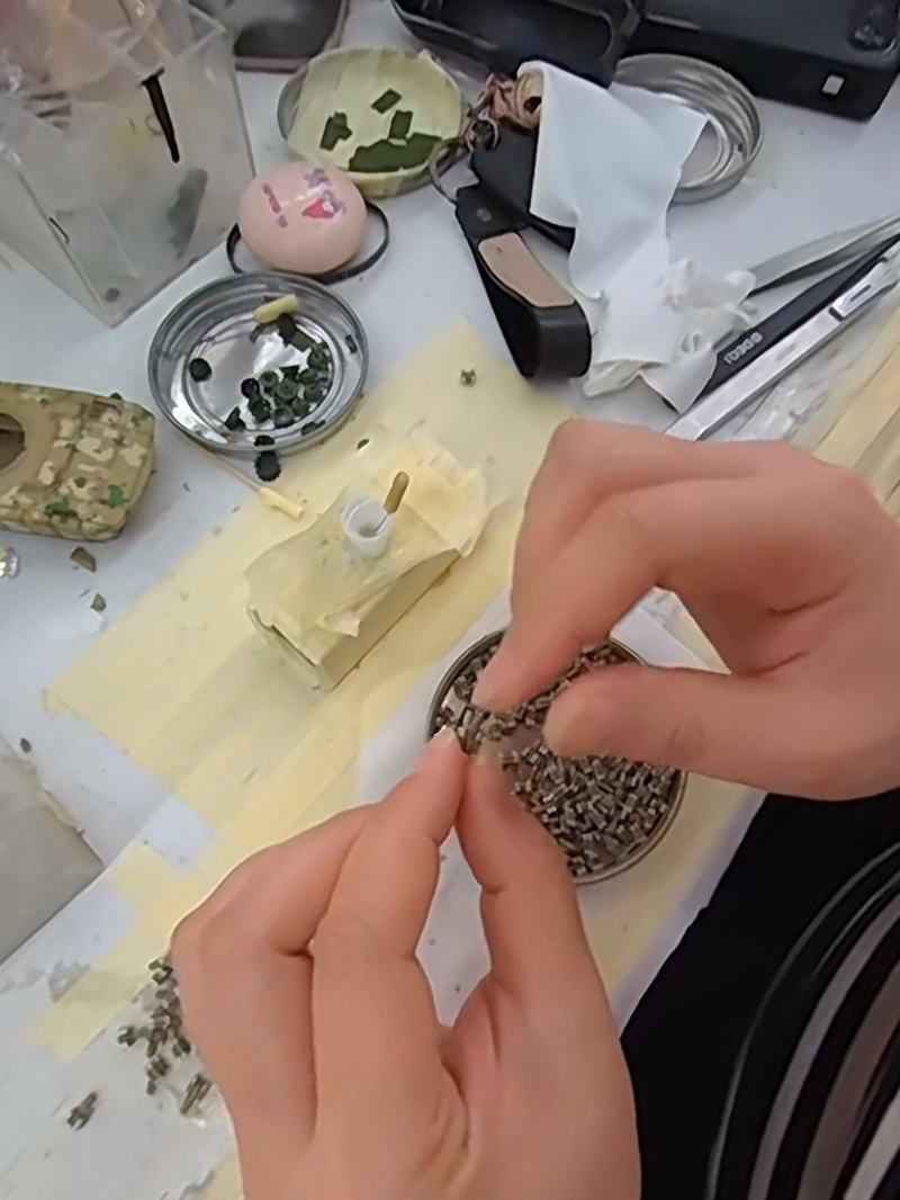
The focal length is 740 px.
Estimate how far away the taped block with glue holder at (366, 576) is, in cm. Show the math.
Edges: (456, 458), (272, 643)
Real span ≈ 8.3 cm
Span in the image = √((456 − 272)² + (643 − 458)²) = 261 px
Depth = focal length × real span / span in the image = 740 × 8.3 / 261 = 23.5 cm
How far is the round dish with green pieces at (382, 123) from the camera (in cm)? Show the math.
Edges: (277, 115), (464, 115)
Real span ≈ 8.3 cm
Span in the image = 464 − 277 = 187 px
Depth = focal length × real span / span in the image = 740 × 8.3 / 187 = 32.8 cm
